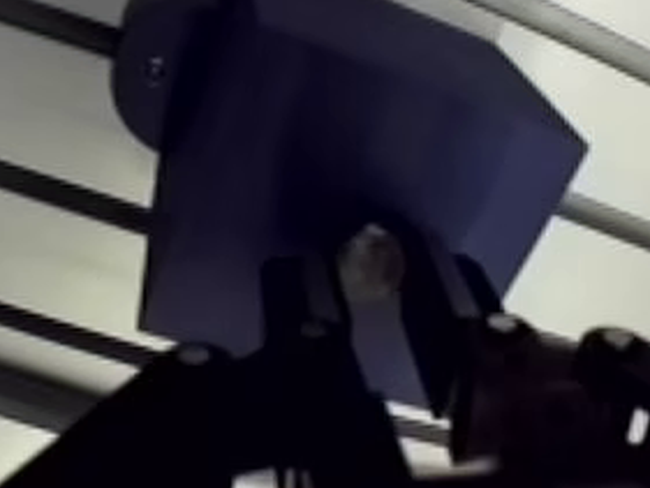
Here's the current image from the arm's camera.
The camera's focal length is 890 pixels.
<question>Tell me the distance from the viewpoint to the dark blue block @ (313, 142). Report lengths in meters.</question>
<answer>Along the camera's viewing axis, the dark blue block @ (313, 142) is 0.173 meters out.</answer>
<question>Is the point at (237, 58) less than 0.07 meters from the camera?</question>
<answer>No.</answer>
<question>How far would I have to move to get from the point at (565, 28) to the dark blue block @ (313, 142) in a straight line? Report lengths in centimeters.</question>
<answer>The direct distance between the point at (565, 28) and the dark blue block @ (313, 142) works out to 11.3 centimeters.</answer>
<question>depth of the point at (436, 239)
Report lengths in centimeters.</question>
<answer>The point at (436, 239) has a depth from the camera of 17.7 centimeters.</answer>
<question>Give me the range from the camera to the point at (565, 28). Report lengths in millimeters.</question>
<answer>The point at (565, 28) appears at a camera distance of 248 millimeters.</answer>
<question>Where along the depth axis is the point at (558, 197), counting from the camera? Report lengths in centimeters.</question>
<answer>The range from the camera to the point at (558, 197) is 18.8 centimeters.</answer>
